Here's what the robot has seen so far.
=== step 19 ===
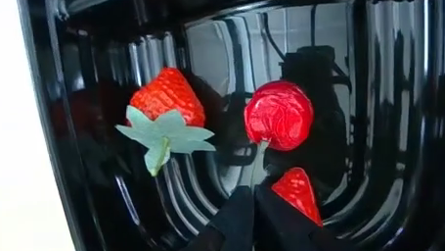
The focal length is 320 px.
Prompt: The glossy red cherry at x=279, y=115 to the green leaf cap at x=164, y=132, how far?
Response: Measured in 3D, the distance from the glossy red cherry at x=279, y=115 to the green leaf cap at x=164, y=132 is 0.045 m.

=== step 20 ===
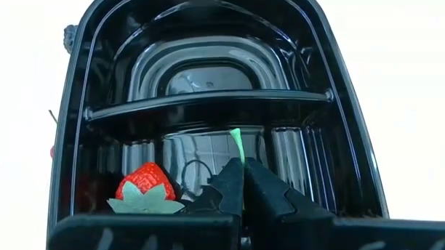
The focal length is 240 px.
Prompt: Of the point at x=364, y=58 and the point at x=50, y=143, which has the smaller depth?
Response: Of the point at x=364, y=58 and the point at x=50, y=143, the shallower in depth is the point at x=50, y=143.

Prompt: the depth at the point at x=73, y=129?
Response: Seen from the camera, the point at x=73, y=129 lies at a depth of 0.118 m.

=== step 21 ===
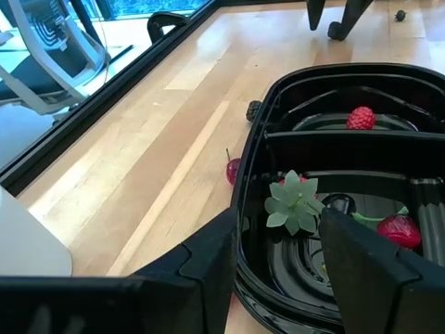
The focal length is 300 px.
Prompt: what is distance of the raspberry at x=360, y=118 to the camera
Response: Along the camera's viewing axis, the raspberry at x=360, y=118 is 0.258 m out.

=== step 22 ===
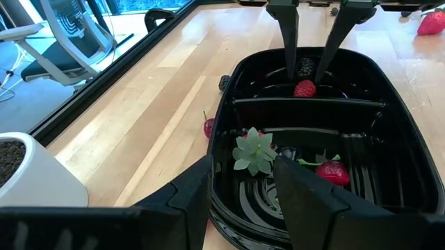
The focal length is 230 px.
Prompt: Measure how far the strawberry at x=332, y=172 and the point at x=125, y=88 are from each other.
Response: The distance of the strawberry at x=332, y=172 from the point at x=125, y=88 is about 0.314 m.

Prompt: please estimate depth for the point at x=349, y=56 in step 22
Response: The point at x=349, y=56 in step 22 is at a depth of 0.250 m.

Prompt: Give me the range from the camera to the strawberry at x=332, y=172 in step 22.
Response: The strawberry at x=332, y=172 in step 22 sits 0.181 m from the camera.

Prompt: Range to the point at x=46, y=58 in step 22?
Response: Along the camera's viewing axis, the point at x=46, y=58 in step 22 is 1.321 m out.

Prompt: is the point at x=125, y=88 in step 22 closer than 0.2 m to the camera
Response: no

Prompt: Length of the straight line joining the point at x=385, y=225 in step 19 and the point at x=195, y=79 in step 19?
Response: Between the point at x=385, y=225 in step 19 and the point at x=195, y=79 in step 19, the distance is 0.101 m.

